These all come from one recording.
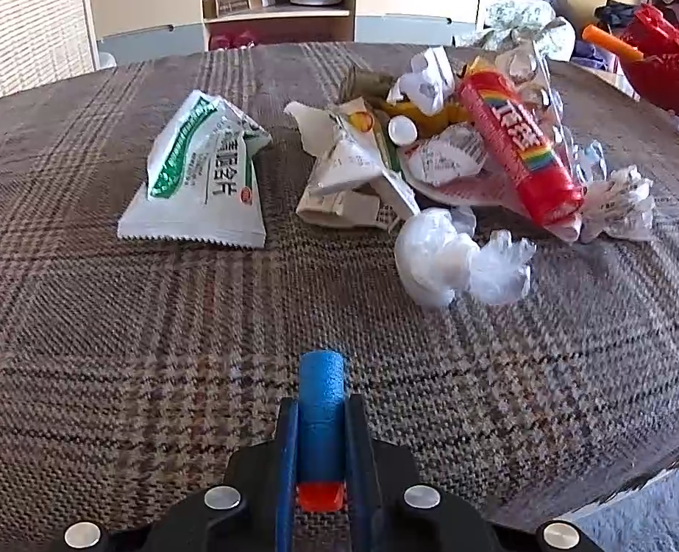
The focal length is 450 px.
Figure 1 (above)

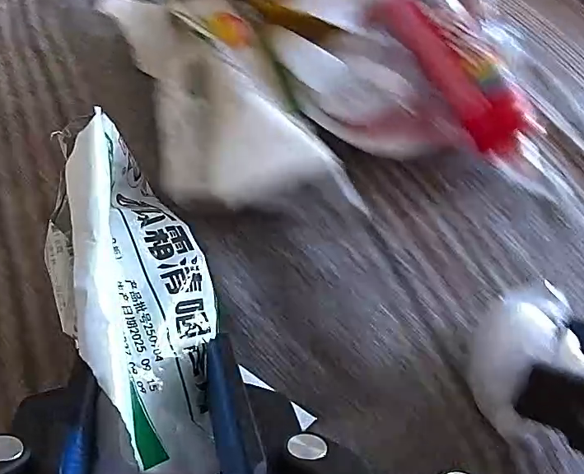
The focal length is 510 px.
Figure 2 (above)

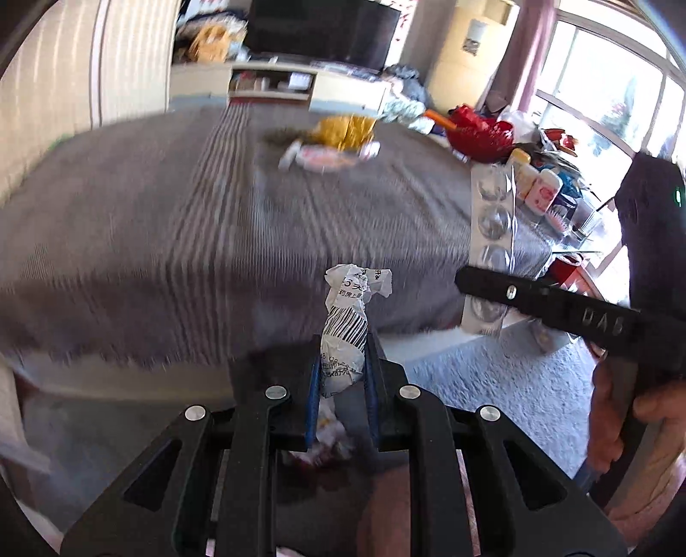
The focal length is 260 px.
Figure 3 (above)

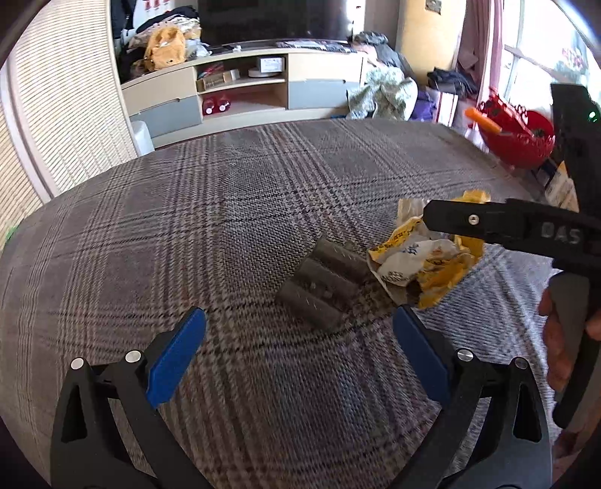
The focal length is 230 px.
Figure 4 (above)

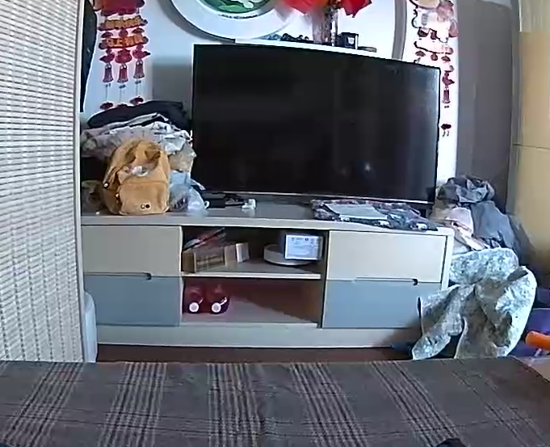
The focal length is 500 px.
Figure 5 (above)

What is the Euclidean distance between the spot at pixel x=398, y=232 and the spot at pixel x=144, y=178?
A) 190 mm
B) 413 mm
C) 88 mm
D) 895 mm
D)

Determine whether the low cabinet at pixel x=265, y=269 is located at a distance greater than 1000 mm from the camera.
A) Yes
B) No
A)

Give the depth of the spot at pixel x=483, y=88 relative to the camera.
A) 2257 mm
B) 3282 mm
A)

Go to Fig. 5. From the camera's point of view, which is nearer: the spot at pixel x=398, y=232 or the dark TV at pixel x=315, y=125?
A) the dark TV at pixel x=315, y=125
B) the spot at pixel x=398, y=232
B)

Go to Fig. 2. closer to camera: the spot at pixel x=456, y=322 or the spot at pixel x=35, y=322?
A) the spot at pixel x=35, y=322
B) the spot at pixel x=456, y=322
A)

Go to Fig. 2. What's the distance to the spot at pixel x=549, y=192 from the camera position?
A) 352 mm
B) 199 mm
B)

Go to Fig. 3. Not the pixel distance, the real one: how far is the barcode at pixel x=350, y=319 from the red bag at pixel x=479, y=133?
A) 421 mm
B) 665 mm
B)

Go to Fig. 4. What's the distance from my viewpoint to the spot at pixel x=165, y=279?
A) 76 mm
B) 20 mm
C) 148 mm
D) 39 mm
C)

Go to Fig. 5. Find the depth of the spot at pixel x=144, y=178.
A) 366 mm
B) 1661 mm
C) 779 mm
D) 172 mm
B)

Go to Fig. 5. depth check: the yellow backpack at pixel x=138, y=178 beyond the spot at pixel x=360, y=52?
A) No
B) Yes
A)

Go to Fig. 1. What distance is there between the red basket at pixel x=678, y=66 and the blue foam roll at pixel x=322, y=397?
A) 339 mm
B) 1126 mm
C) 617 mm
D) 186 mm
C)

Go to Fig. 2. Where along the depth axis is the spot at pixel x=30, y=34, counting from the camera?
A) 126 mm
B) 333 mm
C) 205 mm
C)

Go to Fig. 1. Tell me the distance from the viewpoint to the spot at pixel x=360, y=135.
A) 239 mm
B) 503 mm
A)

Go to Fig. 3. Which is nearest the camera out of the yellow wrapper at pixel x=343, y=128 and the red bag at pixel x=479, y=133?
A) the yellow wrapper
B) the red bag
A)

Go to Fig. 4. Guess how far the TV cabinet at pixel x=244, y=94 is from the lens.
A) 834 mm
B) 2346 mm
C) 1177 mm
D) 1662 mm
C)

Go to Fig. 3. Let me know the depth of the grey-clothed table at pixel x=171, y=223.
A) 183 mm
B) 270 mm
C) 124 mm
A)

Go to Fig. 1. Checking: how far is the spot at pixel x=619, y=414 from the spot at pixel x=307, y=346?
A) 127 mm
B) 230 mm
A)

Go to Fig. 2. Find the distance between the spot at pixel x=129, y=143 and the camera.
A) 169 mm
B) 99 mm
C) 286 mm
A)

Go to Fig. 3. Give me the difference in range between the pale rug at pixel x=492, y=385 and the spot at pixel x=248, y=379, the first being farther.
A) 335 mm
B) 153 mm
A)

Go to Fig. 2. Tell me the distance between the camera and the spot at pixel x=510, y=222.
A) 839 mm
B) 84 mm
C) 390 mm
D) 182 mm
D)

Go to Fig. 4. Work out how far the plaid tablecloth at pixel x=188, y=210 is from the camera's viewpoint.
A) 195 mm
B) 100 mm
A)

